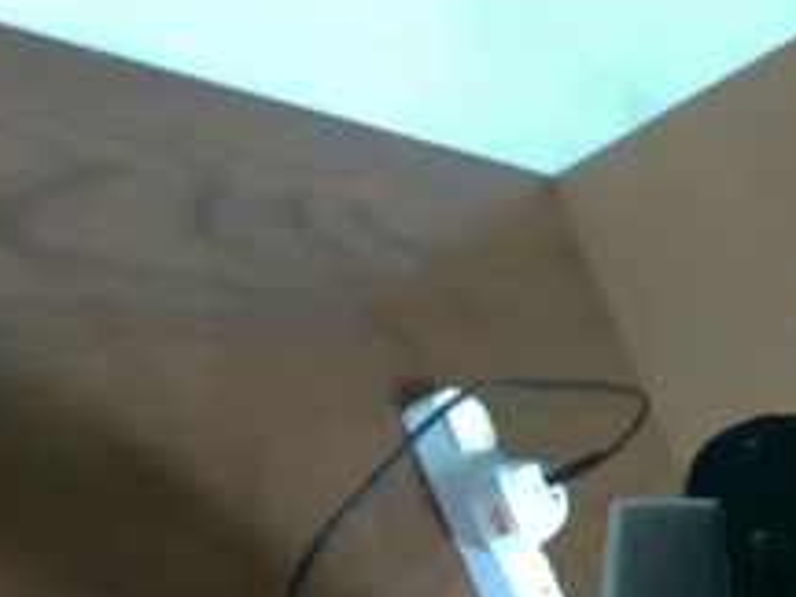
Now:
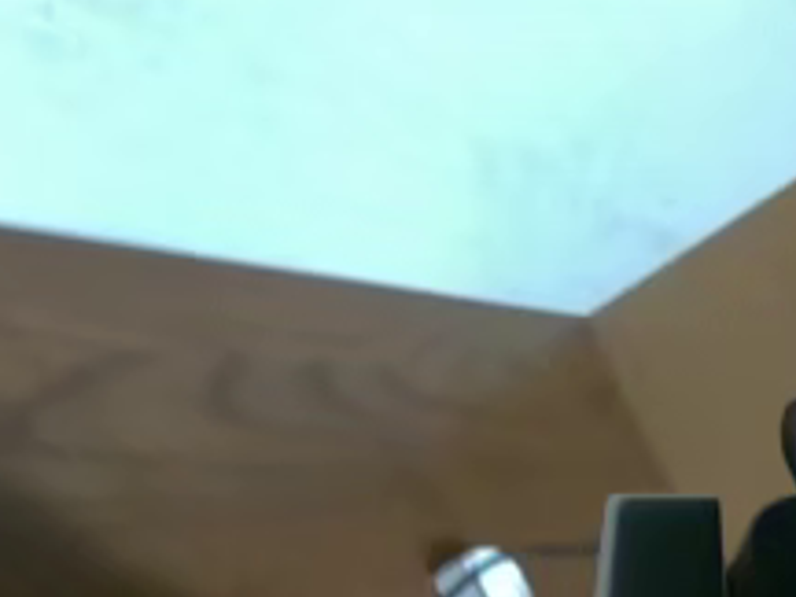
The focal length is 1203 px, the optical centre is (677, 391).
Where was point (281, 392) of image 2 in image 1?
[258, 219]
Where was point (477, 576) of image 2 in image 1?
[445, 415]
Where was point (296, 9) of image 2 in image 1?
out of view
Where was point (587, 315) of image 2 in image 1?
[554, 174]
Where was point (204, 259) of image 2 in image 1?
[183, 78]
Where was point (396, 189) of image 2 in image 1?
[381, 21]
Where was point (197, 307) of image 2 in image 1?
[176, 125]
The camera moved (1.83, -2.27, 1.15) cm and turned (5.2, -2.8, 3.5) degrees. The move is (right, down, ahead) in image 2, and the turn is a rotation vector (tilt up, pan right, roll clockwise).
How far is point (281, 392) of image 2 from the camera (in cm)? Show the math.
In image 1: (258, 219)
Lens distortion: small
Without the rotation = (258, 219) rotated by (-5.2, 2.8, -3.5) degrees = (320, 354)
Shift in x = 320 - 281 = 39 px
Pixels from centre = 320 - 677 = -357 px
Depth = (focal length * move right - pixels from centre * move ahead) / shift = (1203 * 1.83 - (-357) * 1.15) / 39 = (2201.49 - (-410.55)) / 39 = 2612.04 / 39 = 67.0 cm
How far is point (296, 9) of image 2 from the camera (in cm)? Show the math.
In image 1: out of view, so can't triangulate
Depth by eye: about 51.6 cm
